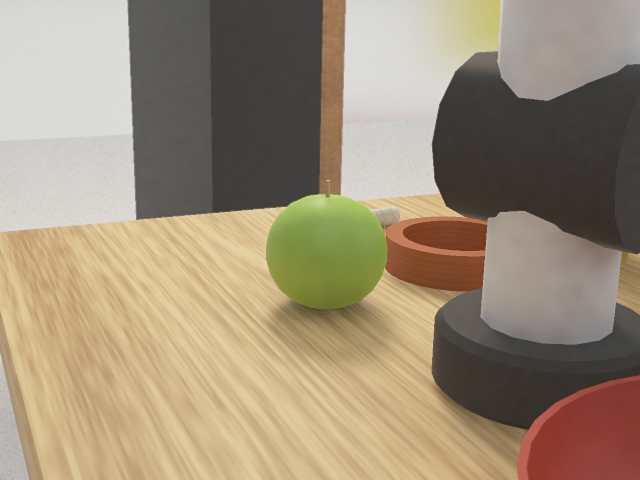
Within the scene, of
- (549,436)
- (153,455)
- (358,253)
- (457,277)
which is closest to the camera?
(549,436)

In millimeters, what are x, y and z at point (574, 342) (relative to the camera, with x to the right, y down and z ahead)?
(116, 47, 408)

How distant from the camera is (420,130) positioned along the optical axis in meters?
5.217

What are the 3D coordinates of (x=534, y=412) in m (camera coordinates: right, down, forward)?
(0.095, 0.076, 0.395)

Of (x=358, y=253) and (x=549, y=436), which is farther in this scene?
(x=358, y=253)

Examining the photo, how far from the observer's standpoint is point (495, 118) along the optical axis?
39.2 centimetres

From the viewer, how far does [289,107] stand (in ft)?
4.935

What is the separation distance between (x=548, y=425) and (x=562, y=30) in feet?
0.544

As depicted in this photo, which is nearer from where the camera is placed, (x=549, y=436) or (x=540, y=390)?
(x=549, y=436)

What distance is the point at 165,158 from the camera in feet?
5.789

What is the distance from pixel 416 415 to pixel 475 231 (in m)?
0.265

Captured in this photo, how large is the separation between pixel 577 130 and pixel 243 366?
0.205m

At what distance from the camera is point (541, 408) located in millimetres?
394

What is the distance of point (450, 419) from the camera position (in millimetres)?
411

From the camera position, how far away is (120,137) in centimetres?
480.3

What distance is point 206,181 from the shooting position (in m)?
1.515

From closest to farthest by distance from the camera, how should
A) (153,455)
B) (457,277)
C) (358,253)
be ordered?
(153,455)
(358,253)
(457,277)

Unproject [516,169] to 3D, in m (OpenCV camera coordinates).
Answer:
(0.085, -0.030, 0.387)

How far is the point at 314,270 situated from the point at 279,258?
0.078ft

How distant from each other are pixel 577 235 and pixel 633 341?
62 mm

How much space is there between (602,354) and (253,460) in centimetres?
16.1

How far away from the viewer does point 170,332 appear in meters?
0.504

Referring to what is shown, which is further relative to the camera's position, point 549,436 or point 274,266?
point 274,266
